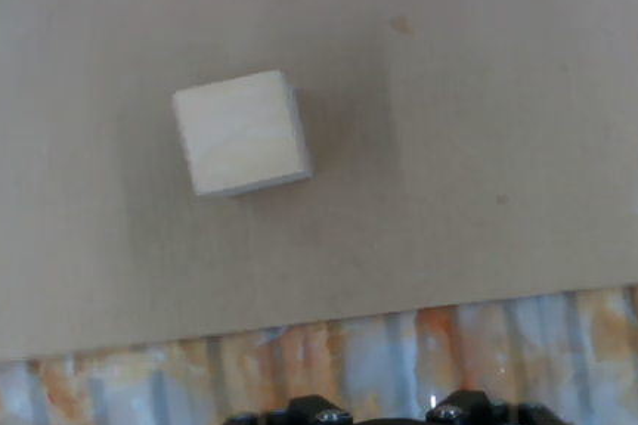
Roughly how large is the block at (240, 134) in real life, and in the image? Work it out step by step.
Actual size ≈ 6.6 cm
Edges: (185, 148), (299, 121)
Size in pixels = √((299 - 185)² + (148 - 121)²) = 117 px
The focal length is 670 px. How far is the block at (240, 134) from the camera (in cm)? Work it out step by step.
Depth = focal length · actual size / size in pixels = 670 · 6.6 / 117 = 37.8 cm
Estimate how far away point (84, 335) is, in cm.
44.0
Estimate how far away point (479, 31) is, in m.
0.437
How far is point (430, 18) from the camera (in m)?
0.437
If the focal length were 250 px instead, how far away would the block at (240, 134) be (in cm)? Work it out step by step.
Depth = focal length · actual size / size in pixels = 250 · 6.6 / 117 = 14.1 cm
